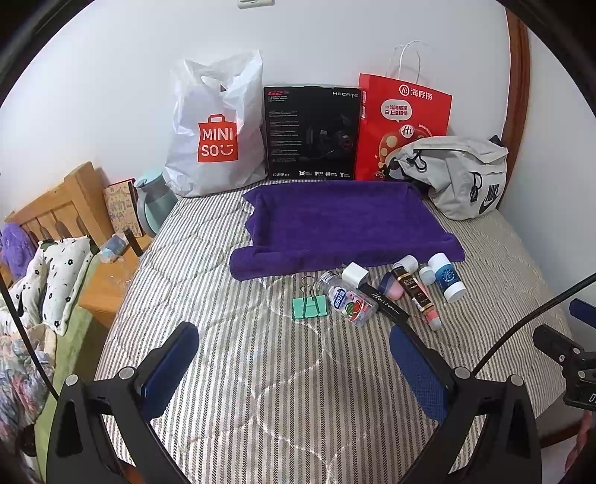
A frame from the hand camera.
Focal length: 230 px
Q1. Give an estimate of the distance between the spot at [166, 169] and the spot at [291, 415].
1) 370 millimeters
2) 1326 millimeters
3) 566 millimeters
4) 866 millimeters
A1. 3)

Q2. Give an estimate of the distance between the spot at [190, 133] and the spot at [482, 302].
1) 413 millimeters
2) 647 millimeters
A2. 2)

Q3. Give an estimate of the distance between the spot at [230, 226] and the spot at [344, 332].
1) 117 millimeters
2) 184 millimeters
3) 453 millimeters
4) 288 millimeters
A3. 4)

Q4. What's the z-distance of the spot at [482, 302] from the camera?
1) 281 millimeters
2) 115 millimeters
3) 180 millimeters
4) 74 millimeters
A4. 1)

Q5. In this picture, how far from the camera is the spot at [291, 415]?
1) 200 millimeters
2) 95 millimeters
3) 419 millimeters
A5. 1)

